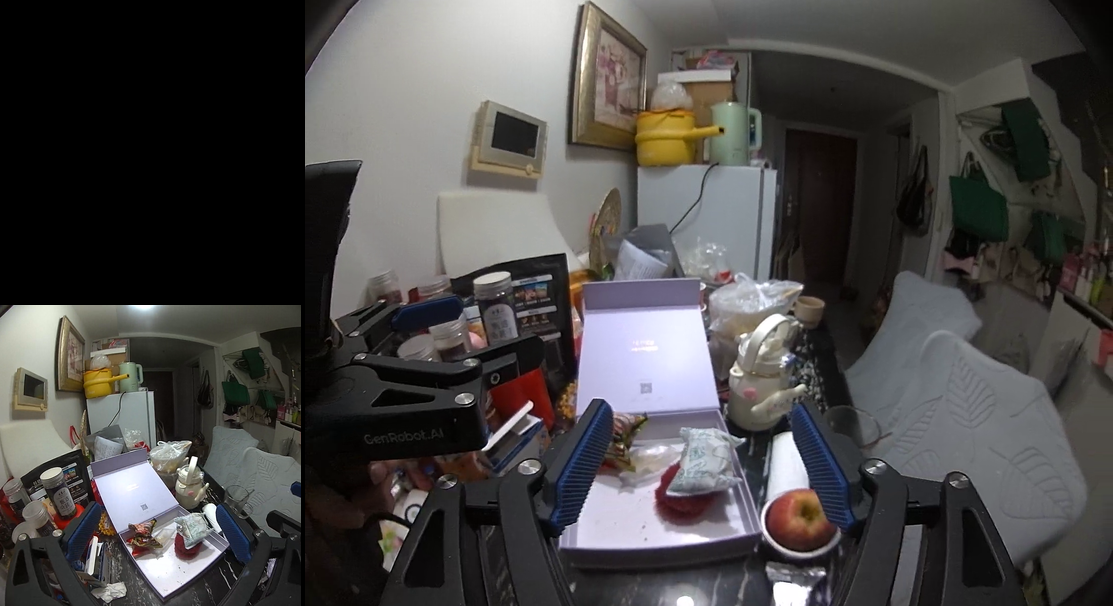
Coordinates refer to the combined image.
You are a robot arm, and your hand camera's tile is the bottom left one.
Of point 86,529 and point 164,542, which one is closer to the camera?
point 86,529

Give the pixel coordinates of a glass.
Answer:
[236, 498]

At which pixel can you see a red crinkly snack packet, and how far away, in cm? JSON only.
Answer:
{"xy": [145, 536], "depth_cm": 32.5}

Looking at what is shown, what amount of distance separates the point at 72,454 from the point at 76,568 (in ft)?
1.028

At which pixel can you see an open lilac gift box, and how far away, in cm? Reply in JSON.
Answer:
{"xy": [169, 571], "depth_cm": 27.6}

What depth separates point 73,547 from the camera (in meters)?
0.062

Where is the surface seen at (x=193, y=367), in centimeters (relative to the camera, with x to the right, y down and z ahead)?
(93.7, -200.5, 265.3)

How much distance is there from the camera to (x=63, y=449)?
557mm

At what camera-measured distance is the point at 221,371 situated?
5.223 ft

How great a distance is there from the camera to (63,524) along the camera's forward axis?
26.7cm

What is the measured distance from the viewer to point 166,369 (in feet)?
11.199

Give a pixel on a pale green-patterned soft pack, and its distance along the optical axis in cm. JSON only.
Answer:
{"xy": [192, 531], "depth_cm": 31.4}

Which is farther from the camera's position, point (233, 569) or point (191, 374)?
point (191, 374)

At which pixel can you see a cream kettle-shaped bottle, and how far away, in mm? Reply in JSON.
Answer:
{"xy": [190, 488], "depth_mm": 455}

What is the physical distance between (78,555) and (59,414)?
806 mm

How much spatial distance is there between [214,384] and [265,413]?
108.0cm

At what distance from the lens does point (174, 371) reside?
345.9 cm

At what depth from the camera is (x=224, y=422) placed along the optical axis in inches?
72.65

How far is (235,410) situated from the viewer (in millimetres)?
1713

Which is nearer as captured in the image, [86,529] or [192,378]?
[86,529]

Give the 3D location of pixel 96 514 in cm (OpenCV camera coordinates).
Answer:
(-4.3, 4.7, 10.1)

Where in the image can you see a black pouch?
[65, 471]

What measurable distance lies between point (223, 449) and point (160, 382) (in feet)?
10.806
